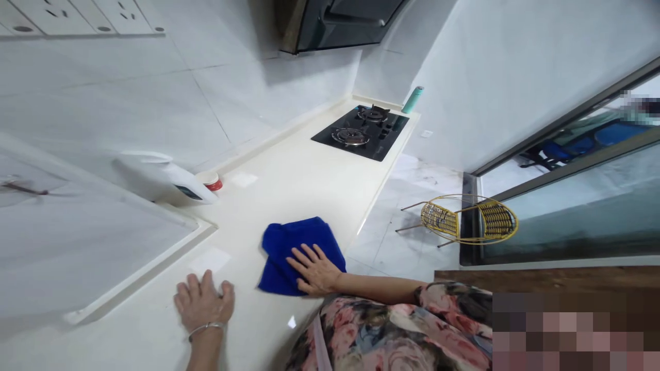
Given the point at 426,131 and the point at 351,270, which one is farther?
the point at 426,131

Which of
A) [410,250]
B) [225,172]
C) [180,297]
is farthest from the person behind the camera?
[410,250]

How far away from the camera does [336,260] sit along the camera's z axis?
484mm

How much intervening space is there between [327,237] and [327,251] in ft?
0.177

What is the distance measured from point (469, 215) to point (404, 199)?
0.682 meters

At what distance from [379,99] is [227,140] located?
1206mm

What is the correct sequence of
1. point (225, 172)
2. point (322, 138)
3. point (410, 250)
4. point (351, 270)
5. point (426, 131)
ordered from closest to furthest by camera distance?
point (225, 172) < point (322, 138) < point (351, 270) < point (410, 250) < point (426, 131)

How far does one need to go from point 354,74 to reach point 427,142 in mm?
1293

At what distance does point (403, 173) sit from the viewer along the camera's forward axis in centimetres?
200.0

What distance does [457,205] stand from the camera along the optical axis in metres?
1.787

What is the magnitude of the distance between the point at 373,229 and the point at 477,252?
2.998 ft

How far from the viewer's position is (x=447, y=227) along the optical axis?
1292mm

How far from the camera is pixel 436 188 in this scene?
1907mm

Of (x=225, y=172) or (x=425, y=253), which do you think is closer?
(x=225, y=172)

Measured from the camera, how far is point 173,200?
20.38 inches

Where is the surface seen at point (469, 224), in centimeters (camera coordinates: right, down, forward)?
(130.3, 49.8, 163.7)

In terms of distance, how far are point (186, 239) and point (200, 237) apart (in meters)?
0.040

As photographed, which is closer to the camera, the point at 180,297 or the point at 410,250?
the point at 180,297

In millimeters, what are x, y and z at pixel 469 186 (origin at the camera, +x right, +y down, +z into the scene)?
(1604, 22, 2009)

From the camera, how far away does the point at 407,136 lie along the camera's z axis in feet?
3.493

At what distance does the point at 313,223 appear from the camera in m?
0.549

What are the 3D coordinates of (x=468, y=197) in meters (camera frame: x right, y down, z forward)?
(1.465, 0.178, 1.849)

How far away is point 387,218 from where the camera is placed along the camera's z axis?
1.515 metres
